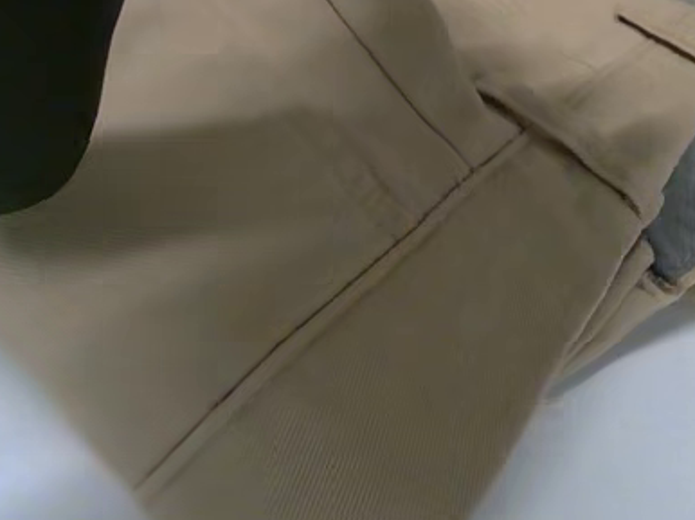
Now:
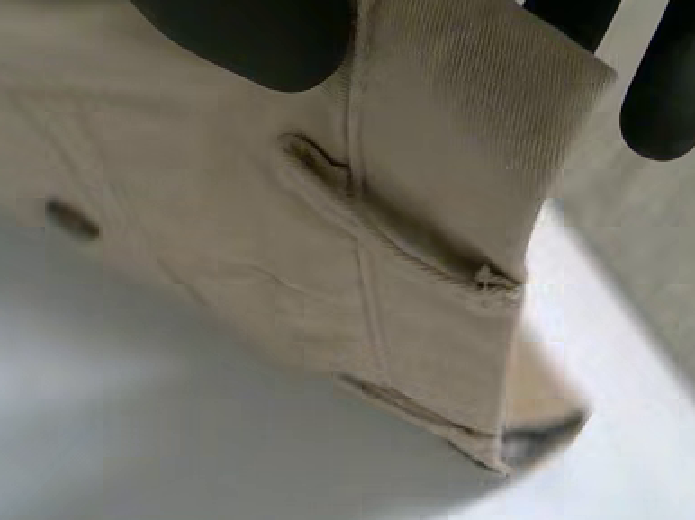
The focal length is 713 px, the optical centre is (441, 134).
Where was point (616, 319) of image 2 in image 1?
out of view
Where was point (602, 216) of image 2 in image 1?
out of view
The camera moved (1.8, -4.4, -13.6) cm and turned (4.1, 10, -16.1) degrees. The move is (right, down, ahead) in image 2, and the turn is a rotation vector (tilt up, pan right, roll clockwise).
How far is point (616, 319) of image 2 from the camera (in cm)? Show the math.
Same point in image 1: out of view, so can't triangulate
Depth ≈ 63.6 cm
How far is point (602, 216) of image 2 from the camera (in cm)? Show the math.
Same point in image 1: out of view, so can't triangulate
Depth ≈ 69.2 cm
